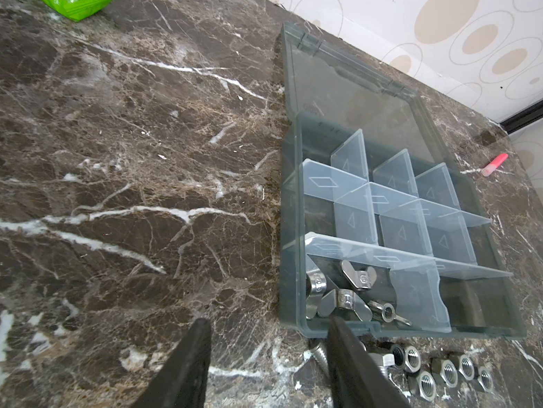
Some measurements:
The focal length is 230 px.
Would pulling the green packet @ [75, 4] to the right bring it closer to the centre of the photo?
Yes
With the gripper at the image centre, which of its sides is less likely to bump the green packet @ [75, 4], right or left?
Right
